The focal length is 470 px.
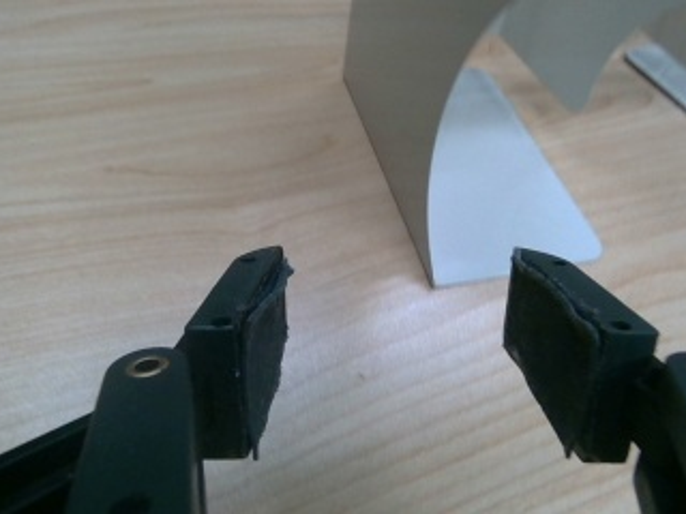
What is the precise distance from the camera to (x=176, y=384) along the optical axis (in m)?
0.062

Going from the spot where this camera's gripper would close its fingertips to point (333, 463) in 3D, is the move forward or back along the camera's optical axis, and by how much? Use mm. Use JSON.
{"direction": "forward", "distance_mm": 25}

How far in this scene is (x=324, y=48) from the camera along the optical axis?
0.265 m

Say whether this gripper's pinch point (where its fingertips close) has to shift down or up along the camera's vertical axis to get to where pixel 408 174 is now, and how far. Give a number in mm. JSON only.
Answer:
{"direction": "up", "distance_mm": 40}

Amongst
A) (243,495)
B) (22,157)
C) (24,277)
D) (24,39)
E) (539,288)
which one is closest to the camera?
(539,288)

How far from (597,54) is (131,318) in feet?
0.761

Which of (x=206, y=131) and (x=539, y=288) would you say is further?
(x=206, y=131)

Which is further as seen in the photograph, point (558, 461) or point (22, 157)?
point (22, 157)

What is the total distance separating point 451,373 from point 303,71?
17.6cm

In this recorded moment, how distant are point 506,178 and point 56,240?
191 mm

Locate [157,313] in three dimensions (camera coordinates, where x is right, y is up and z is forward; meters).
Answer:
(-0.063, -0.019, 0.159)

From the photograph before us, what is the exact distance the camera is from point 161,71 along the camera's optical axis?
0.767 feet

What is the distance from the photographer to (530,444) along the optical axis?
5.83 inches

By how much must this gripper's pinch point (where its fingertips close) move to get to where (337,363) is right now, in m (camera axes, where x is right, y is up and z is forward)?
(-0.014, -0.028, 0.043)

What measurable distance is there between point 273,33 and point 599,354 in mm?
257

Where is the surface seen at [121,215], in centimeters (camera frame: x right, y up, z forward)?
(-8.5, 1.6, 18.0)

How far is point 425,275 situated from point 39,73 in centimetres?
20.3

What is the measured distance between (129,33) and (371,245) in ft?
0.595

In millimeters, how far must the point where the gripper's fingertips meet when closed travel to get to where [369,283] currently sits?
63

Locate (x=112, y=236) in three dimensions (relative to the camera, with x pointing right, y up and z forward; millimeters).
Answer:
(-86, 8, 174)

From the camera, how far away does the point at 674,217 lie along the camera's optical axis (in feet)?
0.719

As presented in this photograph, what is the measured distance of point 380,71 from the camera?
19.4 centimetres

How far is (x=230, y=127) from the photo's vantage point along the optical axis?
217mm

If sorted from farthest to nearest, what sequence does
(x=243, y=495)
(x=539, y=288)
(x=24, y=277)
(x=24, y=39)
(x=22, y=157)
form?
(x=24, y=39) > (x=22, y=157) > (x=24, y=277) > (x=243, y=495) > (x=539, y=288)

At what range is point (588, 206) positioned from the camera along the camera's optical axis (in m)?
0.216

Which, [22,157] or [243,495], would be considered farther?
[22,157]

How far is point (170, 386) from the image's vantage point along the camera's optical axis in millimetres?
61
